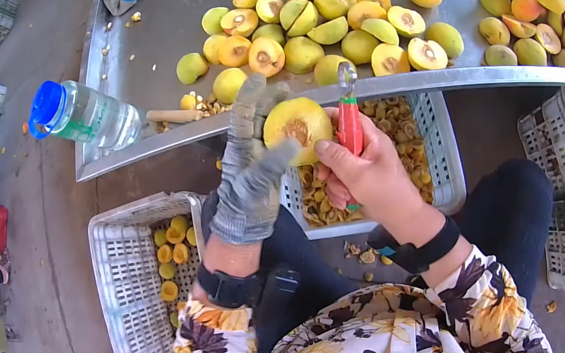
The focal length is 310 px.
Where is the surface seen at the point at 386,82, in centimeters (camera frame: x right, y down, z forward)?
(13.6, -12.8, 37.3)

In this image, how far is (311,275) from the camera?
490mm

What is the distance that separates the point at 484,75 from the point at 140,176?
102.9cm

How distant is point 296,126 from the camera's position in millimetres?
287

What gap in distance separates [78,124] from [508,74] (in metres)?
0.733

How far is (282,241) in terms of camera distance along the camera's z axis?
0.457m

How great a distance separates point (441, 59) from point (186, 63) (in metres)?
0.404

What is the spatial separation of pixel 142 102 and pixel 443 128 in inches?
22.26

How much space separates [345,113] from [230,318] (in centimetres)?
23.0

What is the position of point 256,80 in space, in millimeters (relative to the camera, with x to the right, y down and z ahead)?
(-23, -90, 271)

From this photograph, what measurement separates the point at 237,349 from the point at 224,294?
75 mm

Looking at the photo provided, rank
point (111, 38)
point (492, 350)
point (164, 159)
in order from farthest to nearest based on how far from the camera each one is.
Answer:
point (164, 159), point (111, 38), point (492, 350)

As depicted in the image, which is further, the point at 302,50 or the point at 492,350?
the point at 302,50

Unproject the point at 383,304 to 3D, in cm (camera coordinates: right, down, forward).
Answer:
(12.4, 15.1, 33.0)

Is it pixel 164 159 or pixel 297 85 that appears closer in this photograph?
pixel 297 85

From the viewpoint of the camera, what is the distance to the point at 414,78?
0.361m

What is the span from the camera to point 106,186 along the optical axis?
3.348 feet

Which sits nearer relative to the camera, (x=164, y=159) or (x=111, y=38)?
(x=111, y=38)

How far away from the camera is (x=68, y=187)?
1.075 m

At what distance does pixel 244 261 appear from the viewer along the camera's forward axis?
288 mm

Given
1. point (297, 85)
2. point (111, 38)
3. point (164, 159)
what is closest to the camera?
point (297, 85)

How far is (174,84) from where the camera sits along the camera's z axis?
1.689 ft

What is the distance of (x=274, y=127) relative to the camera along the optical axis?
29.1 cm
